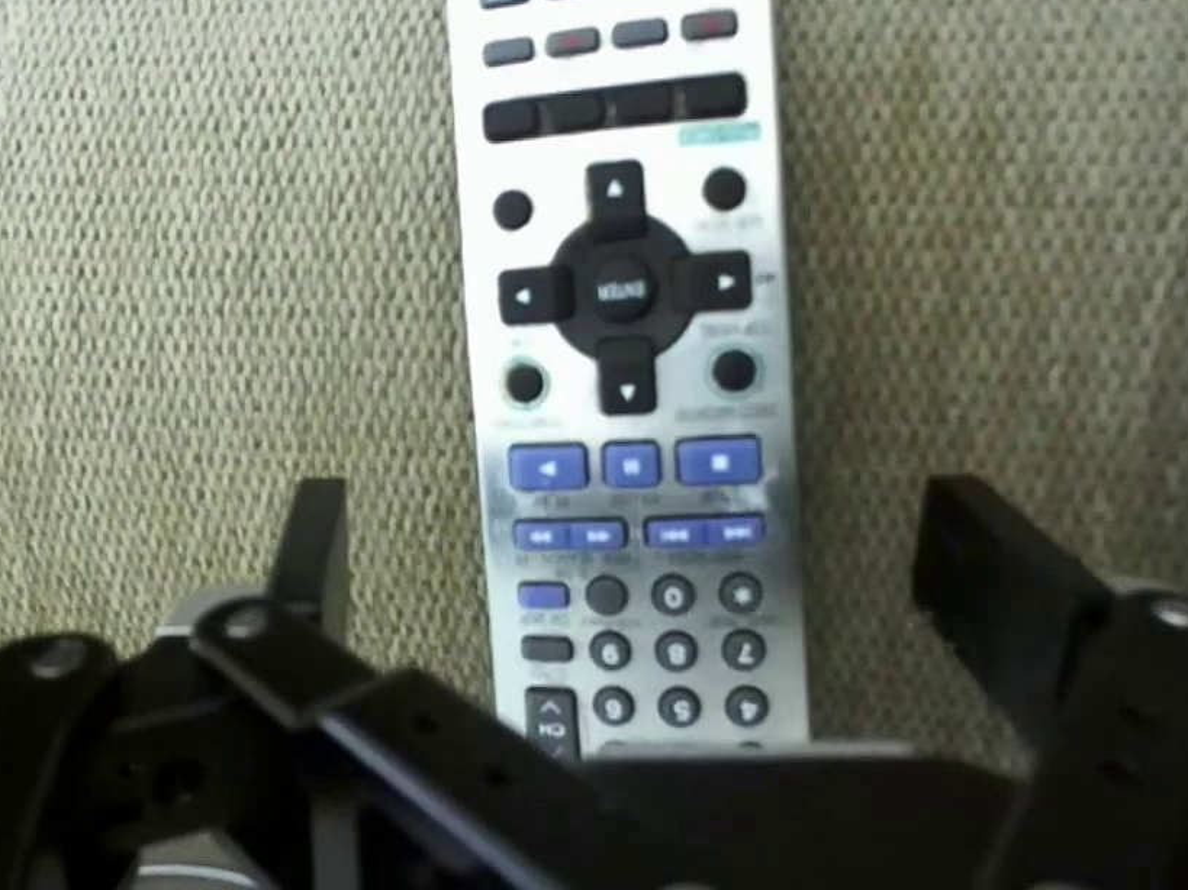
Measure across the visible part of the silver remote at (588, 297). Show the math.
Physical size ≈ 5.2 cm
Endpoints: (464, 304), (784, 286)
Size in the image = √((784 - 464)² + (304 - 286)²) = 321 px
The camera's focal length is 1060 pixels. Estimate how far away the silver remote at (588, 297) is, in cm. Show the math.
Depth = focal length · physical size / size in the image = 1060 · 5.2 / 321 = 17.2 cm
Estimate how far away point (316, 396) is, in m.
0.202
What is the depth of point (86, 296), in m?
0.213
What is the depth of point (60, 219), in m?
0.215
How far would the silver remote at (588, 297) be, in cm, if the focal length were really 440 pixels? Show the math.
Depth = focal length · physical size / size in the image = 440 · 5.2 / 321 = 7.1 cm
